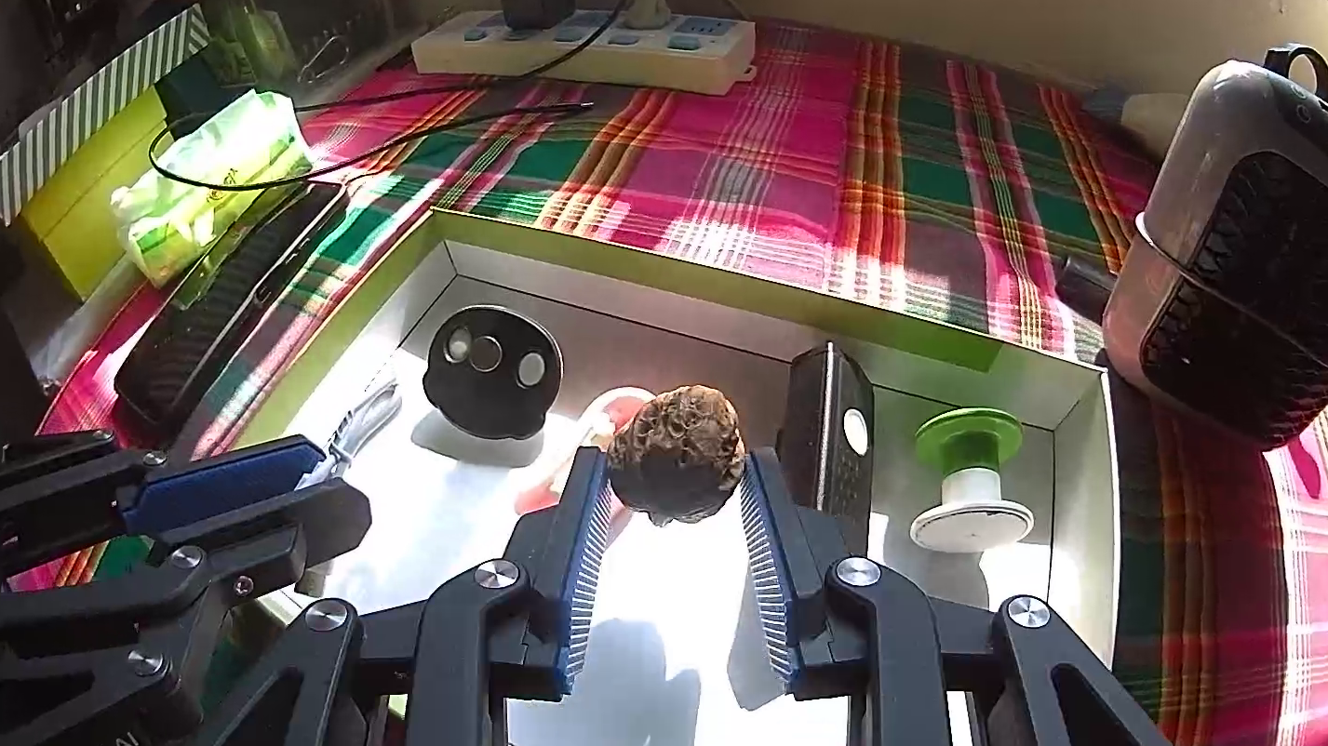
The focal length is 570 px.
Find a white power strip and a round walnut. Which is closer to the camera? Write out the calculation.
White power strip: at (706, 55), depth ≈ 31.1 cm
Round walnut: at (680, 459), depth ≈ 10.9 cm
Comparison: 10.9 < 31.1
Closer: round walnut
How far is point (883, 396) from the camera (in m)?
0.18
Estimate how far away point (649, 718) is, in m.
0.12
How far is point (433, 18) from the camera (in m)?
0.49
